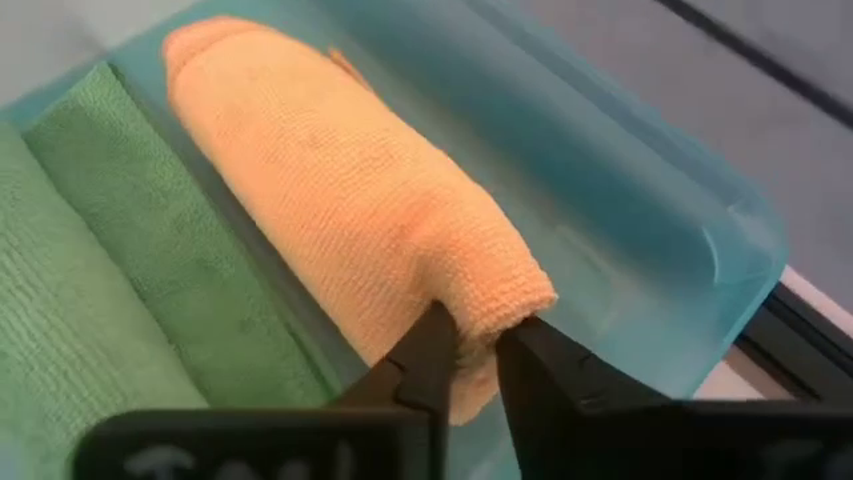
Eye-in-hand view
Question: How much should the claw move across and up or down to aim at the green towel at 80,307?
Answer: Left by 99 mm, then up by 2 mm.

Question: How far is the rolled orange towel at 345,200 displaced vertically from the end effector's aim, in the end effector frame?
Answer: Up by 24 mm.

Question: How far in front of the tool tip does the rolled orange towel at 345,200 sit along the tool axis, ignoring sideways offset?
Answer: About 22 mm.

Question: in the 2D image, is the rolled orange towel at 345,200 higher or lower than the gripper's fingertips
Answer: Higher.

